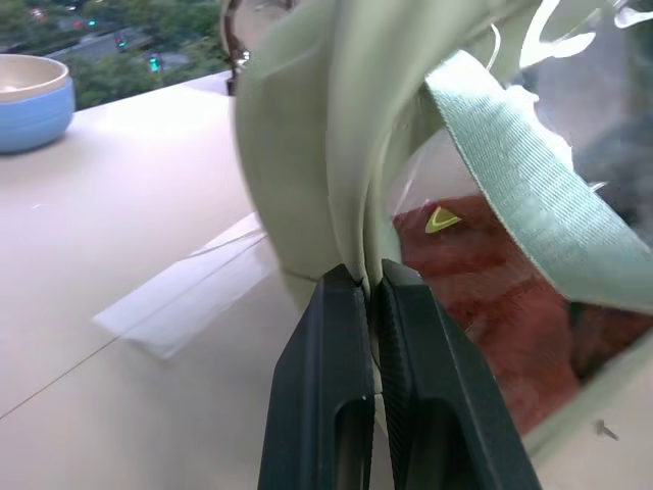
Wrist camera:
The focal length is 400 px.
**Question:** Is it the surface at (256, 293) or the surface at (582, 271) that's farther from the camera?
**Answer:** the surface at (256, 293)

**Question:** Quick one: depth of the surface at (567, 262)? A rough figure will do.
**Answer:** 9 cm

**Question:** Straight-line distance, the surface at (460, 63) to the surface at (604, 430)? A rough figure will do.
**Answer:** 15 cm

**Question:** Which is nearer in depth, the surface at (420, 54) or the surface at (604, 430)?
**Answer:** the surface at (420, 54)

